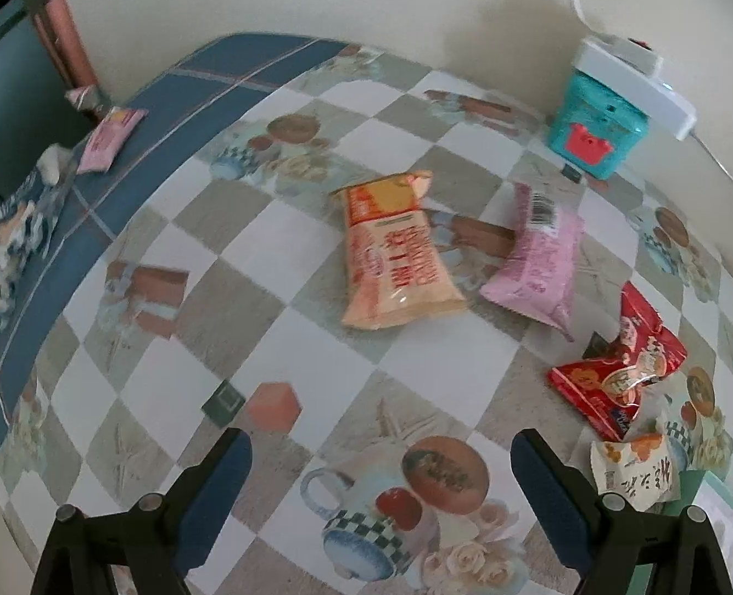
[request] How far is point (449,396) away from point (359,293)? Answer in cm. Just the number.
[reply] 7.6
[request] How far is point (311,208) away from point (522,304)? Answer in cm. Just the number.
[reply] 15.4
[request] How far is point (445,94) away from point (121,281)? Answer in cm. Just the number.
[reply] 34.3
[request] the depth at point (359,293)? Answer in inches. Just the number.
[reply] 7.0
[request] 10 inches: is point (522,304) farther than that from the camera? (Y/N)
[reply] N.
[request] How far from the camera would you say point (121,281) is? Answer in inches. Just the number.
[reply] 8.4
